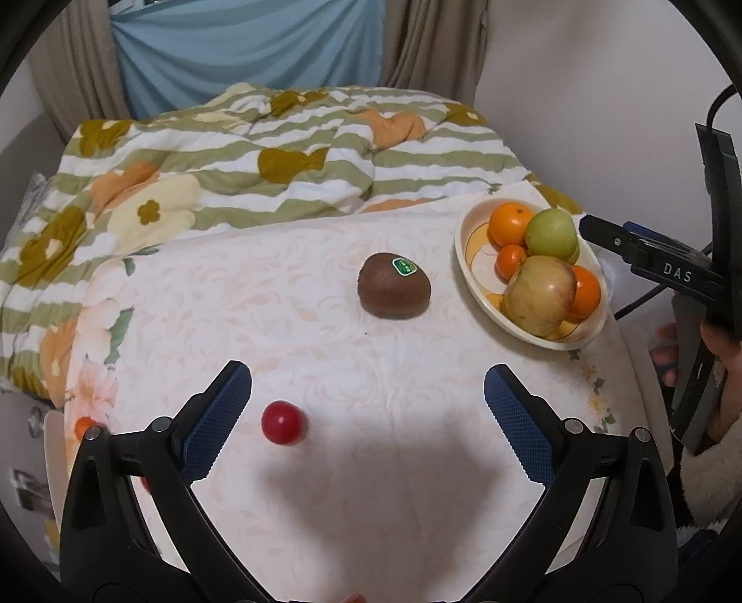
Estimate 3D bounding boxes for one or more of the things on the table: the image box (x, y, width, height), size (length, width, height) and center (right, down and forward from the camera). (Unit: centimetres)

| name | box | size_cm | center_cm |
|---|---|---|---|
| red cherry tomato | [261, 401, 45, 44] | [3.0, 3.0, 2.4] | [-6.3, 9.0, 19.0] |
| brown kiwi fruit | [357, 252, 74, 66] | [6.0, 4.2, 4.1] | [1.9, -0.7, 24.2] |

